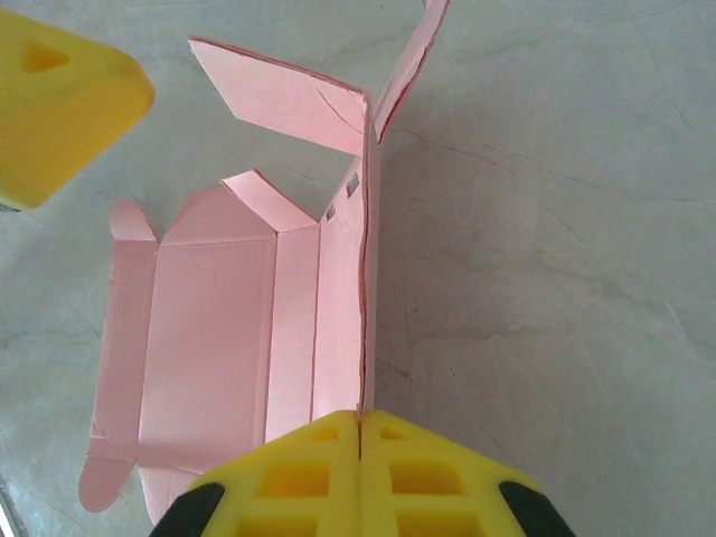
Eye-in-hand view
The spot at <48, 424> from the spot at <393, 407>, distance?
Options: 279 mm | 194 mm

279 mm

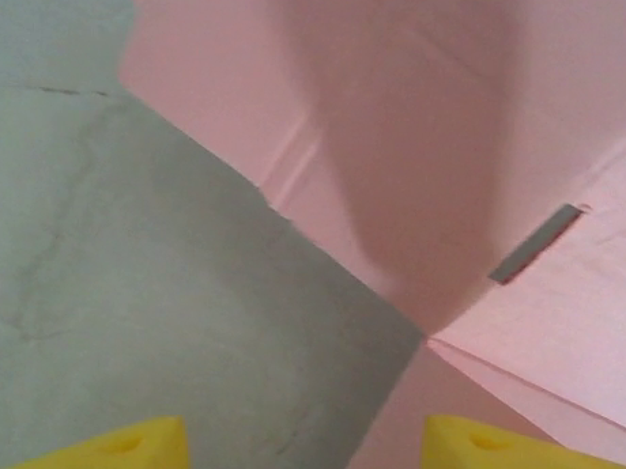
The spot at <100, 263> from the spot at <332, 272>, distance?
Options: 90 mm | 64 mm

64 mm

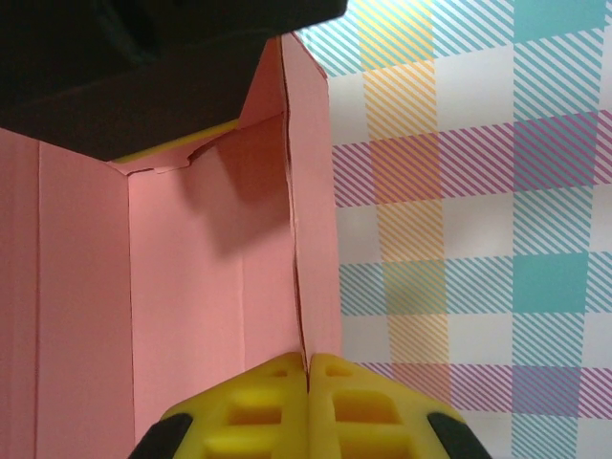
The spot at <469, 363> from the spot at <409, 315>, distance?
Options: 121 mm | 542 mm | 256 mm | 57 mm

121 mm

